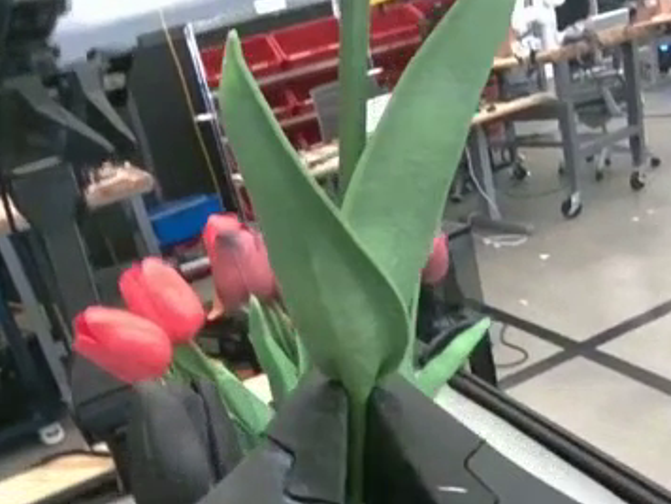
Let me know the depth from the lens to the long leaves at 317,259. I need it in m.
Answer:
0.094 m from the camera.
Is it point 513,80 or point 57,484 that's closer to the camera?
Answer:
It looks like point 57,484 is nearer.
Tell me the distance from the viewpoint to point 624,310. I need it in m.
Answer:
It's roughly 2.575 m from the lens.
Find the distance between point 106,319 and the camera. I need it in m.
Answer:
0.271 m or so.
